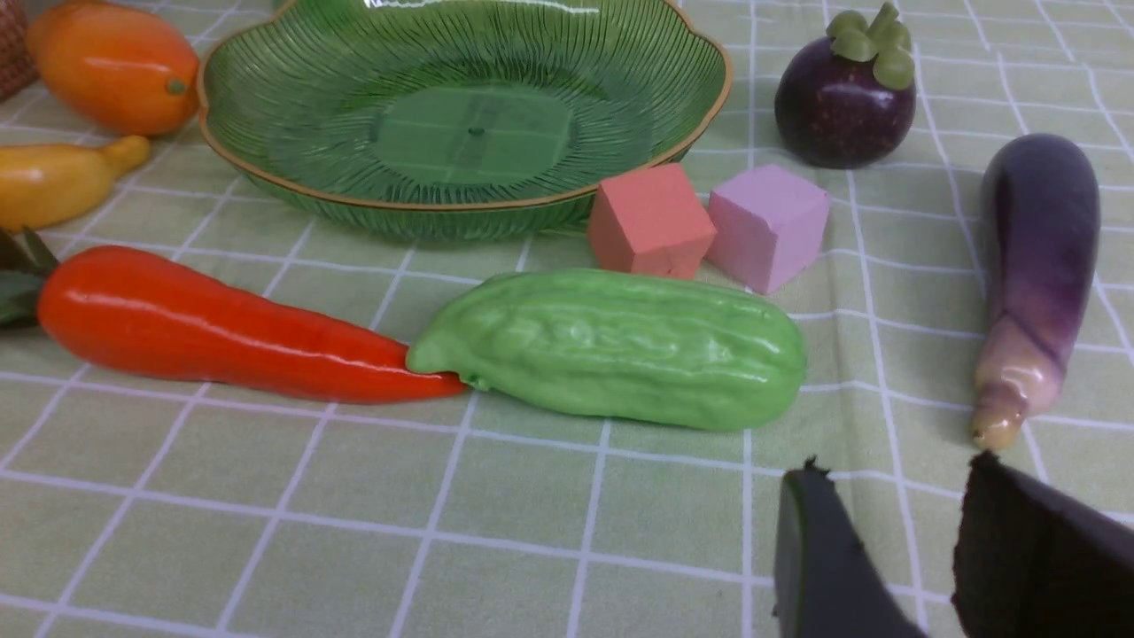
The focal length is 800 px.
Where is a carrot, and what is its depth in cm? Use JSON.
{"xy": [221, 327], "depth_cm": 27.0}
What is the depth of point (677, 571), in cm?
23.6
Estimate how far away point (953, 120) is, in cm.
42.6
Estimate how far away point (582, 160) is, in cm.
39.7
